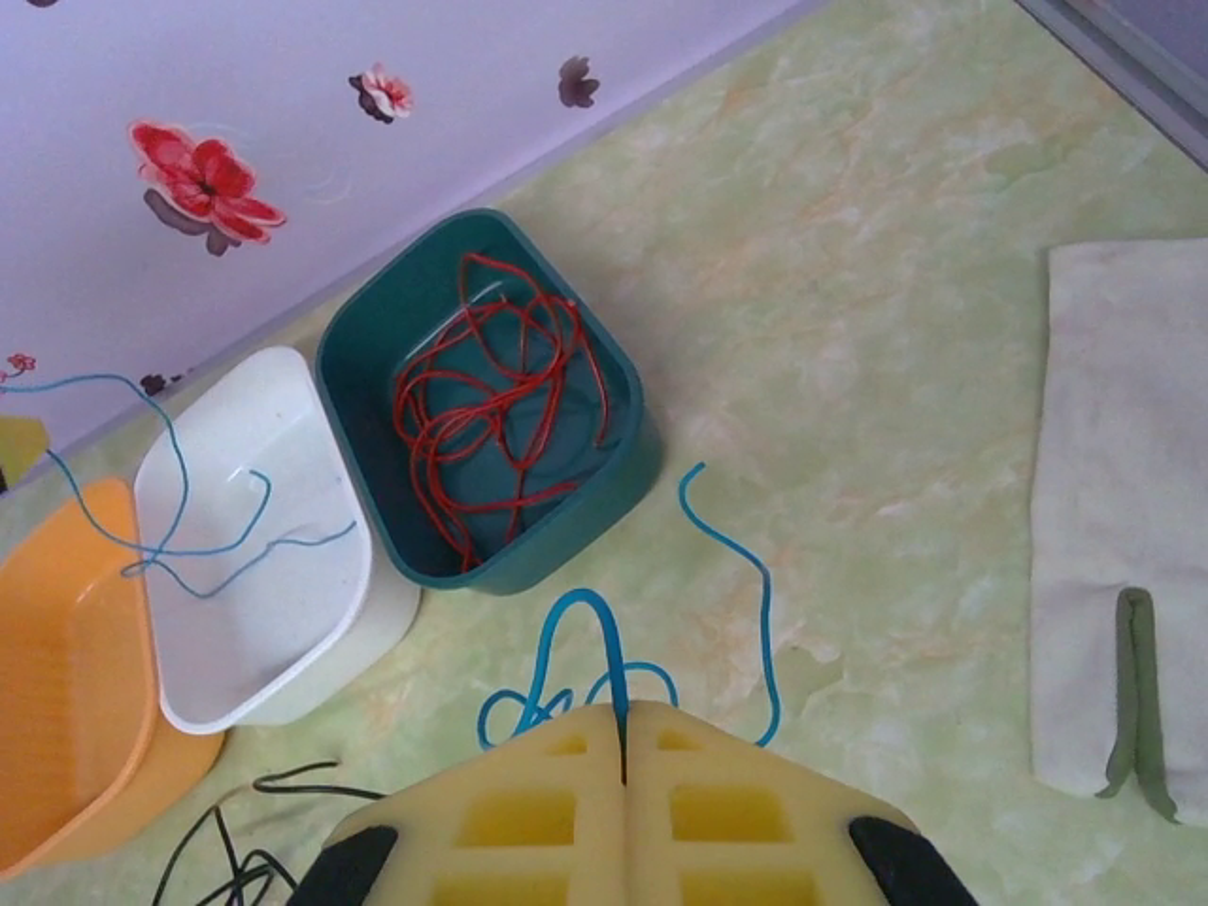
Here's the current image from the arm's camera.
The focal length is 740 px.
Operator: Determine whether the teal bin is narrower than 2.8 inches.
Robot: No
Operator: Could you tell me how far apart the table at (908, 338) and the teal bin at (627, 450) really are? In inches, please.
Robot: I get 6.5 inches.
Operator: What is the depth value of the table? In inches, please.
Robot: The table sits about 15.3 inches away.
